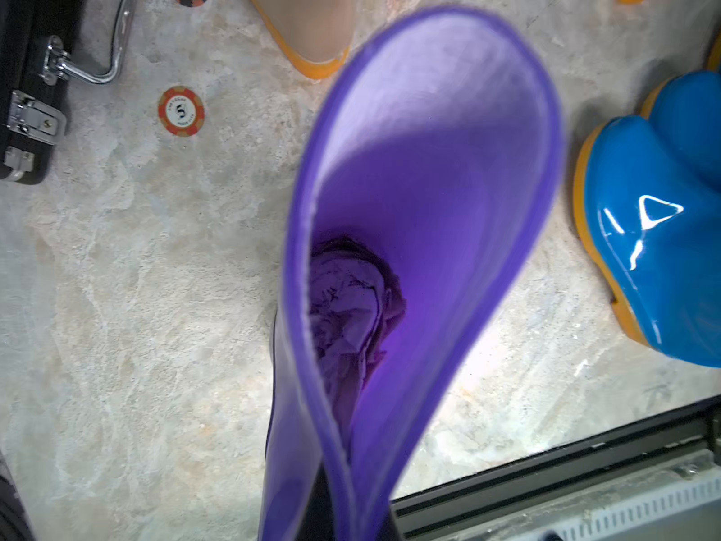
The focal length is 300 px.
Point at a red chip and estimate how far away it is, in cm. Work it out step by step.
Position in the image: (180, 104)
Edges: (165, 127), (197, 96)
Size in the image = √((197 − 165)² + (127 − 96)²) = 45 px
Real size ≈ 4.1 cm
Distance from the camera = focal length × real size / size in the image = 300 × 4.1 / 45 = 27.3 cm
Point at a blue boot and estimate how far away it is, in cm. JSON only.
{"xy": [687, 256], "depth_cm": 27.1}
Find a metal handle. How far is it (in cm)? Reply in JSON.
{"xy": [60, 68], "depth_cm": 24.6}
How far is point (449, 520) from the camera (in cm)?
36.1
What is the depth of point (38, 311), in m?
0.296
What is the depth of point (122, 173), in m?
0.287
